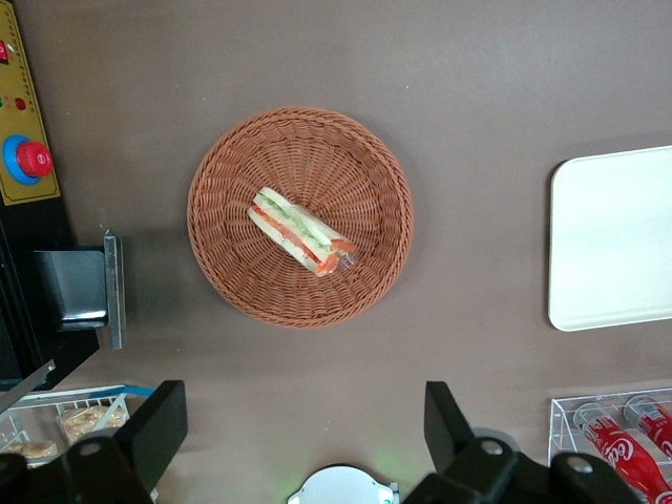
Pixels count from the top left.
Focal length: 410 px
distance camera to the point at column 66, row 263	52.3 cm
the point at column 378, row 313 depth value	62.7 cm
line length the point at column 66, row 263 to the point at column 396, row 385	51.0 cm
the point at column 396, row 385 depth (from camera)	66.6 cm
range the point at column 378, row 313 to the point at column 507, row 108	34.0 cm
